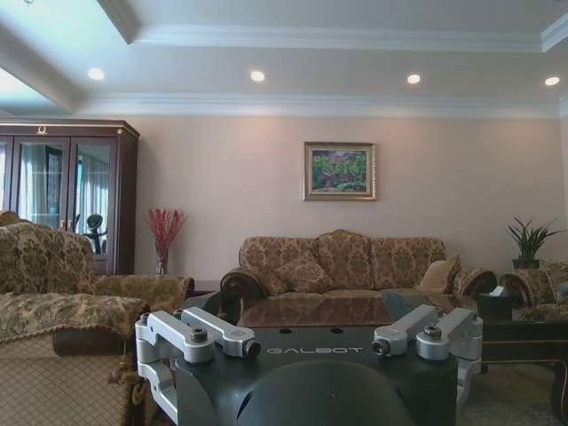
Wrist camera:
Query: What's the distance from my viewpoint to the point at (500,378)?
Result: The camera's distance to the point at (500,378) comes out to 224 cm.
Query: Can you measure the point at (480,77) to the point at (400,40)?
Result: The actual distance between the point at (480,77) and the point at (400,40) is close to 111 cm.
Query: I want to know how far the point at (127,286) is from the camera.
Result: The range from the camera to the point at (127,286) is 220 cm.
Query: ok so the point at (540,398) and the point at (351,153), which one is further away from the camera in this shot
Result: Between the point at (540,398) and the point at (351,153), the object deeper in the scene is the point at (351,153).
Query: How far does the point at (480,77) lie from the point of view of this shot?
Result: Along the camera's viewing axis, the point at (480,77) is 341 cm out.
